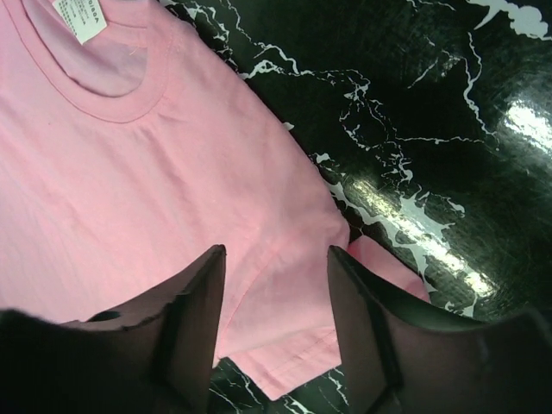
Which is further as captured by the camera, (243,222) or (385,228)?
(243,222)

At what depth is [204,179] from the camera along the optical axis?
22.5 cm

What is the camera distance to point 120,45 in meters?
0.21

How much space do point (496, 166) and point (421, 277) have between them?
0.07 metres

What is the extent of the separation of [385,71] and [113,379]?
0.494 feet

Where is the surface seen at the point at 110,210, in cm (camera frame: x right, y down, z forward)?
(-14.6, -0.1, 29.2)

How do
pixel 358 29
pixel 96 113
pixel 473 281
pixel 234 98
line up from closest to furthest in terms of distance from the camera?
pixel 358 29
pixel 473 281
pixel 234 98
pixel 96 113

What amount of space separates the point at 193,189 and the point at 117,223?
107 mm

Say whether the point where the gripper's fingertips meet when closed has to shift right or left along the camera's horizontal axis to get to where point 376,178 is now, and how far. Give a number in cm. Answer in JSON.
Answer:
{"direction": "right", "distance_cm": 5.1}

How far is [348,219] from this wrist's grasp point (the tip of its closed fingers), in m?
0.06

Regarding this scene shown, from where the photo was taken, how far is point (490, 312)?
6.79 inches

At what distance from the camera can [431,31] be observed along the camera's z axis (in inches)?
5.35

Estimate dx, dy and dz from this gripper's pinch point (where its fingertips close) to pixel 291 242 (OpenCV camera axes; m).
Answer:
(0.009, 0.000, 0.058)

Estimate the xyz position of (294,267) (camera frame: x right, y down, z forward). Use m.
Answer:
(0.009, 0.035, 0.211)

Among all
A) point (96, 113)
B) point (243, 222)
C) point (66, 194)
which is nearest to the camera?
point (243, 222)

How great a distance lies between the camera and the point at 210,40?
184 millimetres

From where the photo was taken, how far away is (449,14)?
5.15 inches

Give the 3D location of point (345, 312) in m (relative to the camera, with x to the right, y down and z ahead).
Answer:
(0.021, 0.032, 0.106)

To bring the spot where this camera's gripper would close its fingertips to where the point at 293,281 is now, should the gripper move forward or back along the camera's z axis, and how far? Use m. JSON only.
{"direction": "forward", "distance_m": 0.059}

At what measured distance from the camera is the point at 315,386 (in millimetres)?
263

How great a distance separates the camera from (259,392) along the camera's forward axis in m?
0.30

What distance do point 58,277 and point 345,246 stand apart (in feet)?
1.24

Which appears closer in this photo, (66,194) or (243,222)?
(243,222)

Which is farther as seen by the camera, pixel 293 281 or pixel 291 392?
pixel 291 392

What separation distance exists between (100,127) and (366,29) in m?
0.20

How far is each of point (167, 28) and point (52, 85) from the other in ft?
0.44

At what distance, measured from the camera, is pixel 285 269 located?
0.22 m
